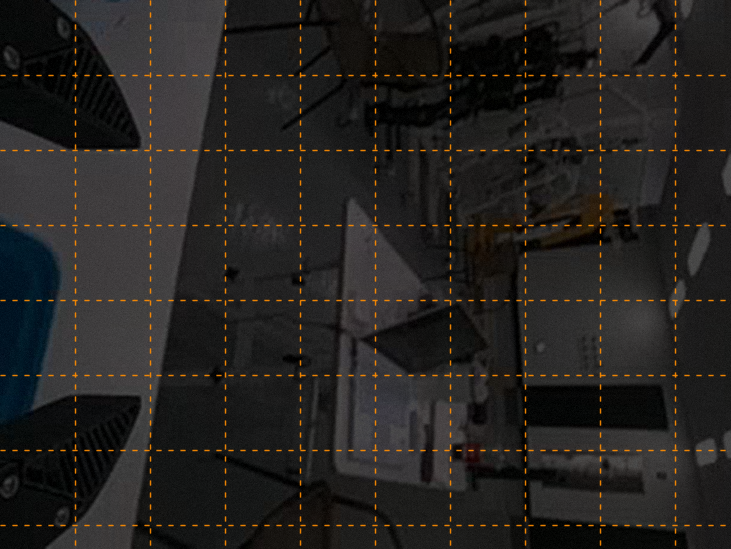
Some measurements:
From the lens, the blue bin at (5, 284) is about 0.31 meters away.
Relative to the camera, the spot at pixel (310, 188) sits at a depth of 2.64 meters.
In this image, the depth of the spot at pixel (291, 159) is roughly 2.49 meters.
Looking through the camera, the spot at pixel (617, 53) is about 4.80 meters away.
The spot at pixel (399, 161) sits 4.10 meters from the camera.
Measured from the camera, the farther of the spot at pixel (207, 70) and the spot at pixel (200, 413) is the spot at pixel (200, 413).
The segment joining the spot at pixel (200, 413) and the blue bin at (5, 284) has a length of 1.49 meters.
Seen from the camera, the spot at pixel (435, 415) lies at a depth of 1.63 meters.
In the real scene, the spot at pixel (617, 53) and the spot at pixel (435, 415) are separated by 4.46 meters, point to point.
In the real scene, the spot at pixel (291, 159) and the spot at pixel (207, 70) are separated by 1.91 meters, point to point.
